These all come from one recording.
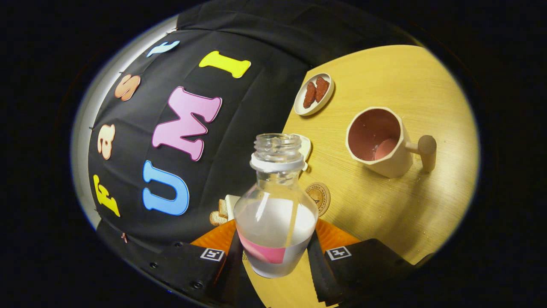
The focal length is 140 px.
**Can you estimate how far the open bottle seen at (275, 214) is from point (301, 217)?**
1.6 cm

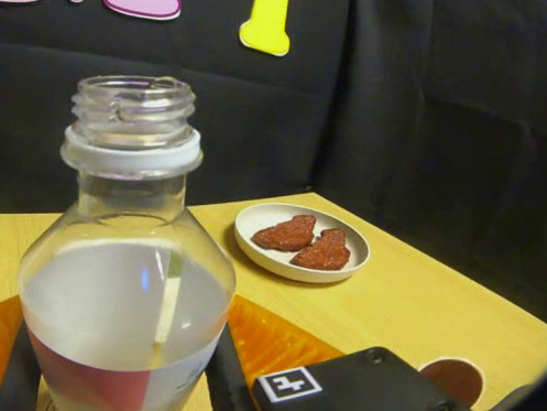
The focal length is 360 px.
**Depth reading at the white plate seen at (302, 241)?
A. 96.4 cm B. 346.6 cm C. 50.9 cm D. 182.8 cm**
C

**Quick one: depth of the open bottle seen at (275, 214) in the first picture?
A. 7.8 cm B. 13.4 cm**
A

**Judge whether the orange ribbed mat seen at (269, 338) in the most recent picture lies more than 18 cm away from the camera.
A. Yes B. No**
B

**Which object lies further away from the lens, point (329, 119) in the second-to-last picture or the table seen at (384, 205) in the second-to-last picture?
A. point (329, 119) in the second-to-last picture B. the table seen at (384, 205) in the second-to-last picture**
A

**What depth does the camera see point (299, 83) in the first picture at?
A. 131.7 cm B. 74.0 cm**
B

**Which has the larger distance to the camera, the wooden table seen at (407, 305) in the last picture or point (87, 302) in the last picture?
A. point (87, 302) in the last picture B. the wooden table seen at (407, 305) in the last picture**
B

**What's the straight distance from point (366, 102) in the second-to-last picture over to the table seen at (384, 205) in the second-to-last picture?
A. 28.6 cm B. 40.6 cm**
A

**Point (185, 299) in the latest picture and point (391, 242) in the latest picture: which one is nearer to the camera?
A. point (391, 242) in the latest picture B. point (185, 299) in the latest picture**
B

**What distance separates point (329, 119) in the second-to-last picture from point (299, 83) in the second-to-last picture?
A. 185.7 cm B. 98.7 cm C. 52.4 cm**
C

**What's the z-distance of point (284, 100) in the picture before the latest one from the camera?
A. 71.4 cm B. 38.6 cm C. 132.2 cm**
A

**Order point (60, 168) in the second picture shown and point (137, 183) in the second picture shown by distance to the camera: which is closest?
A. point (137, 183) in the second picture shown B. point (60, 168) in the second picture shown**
A

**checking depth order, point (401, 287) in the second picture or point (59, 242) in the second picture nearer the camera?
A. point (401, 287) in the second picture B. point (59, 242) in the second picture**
B

